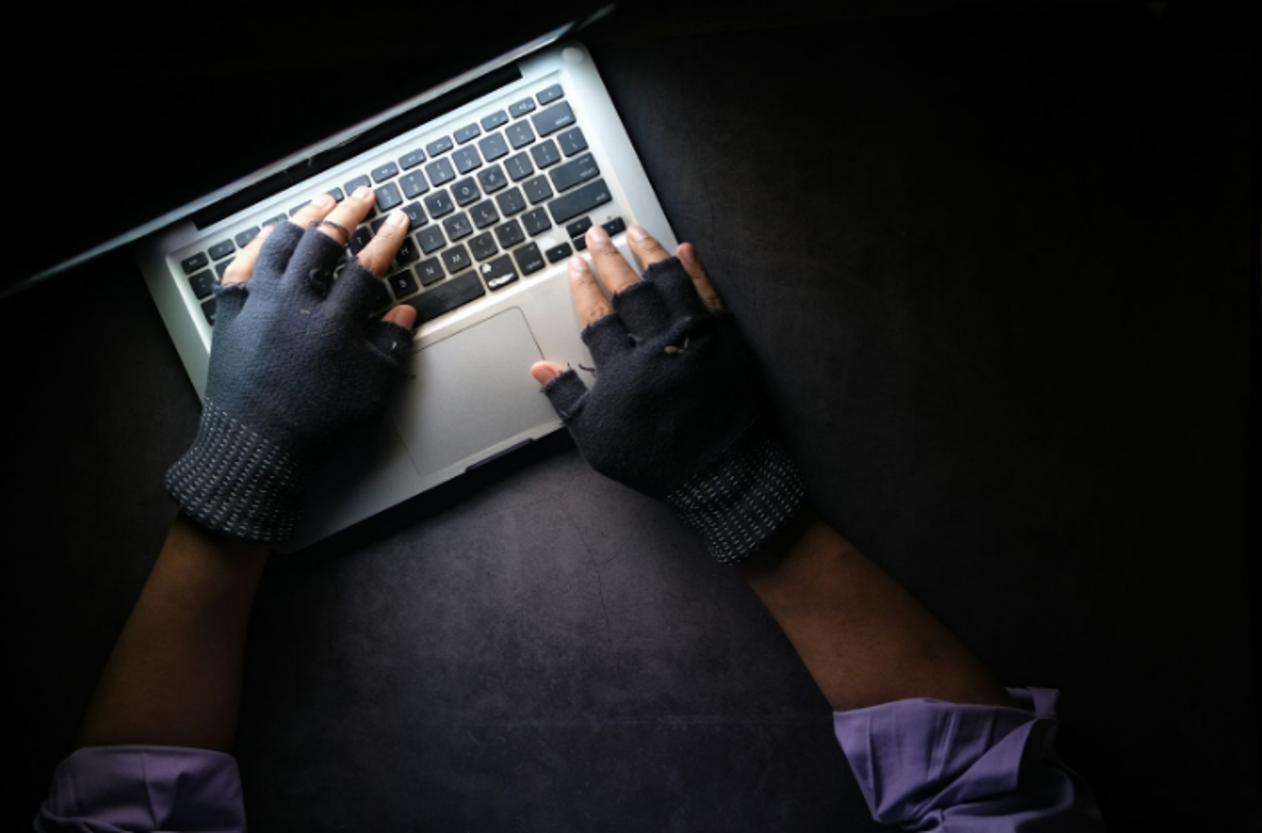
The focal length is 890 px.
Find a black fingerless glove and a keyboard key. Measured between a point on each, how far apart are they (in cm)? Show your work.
Black fingerless glove: at (284, 384), depth ~ 55.8 cm
Keyboard key: at (447, 296), depth ~ 56.8 cm
Gap in the image plane ~ 11.5 cm
Depth gap = 56.8 - 55.8 = 1.0 cm
Distance = sqrt(gap in the image plane**2 + depth gap**2) = sqrt(11.5**2 + 1.0**2) = 11.5 cm
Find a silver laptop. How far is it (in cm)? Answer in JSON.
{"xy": [447, 268], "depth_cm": 56.7}
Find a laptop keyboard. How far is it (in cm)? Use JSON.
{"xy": [463, 209], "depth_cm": 56.6}
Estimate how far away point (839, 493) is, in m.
0.620
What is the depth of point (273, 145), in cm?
58.8
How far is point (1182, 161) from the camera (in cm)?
60.0
